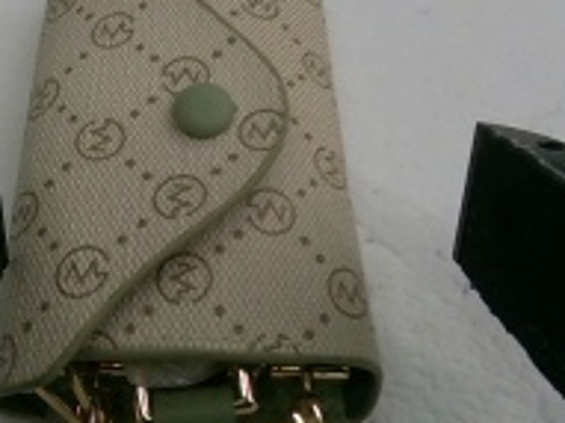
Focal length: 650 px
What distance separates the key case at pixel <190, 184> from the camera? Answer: I'd say 9.9 cm.
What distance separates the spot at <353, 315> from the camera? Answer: I'd say 10.5 cm.
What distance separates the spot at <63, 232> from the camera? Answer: I'd say 9.5 cm.
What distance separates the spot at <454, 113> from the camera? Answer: I'd say 15.9 cm.
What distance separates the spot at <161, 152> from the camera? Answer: I'd say 10.2 cm.
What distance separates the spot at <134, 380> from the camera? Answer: I'd say 9.8 cm.
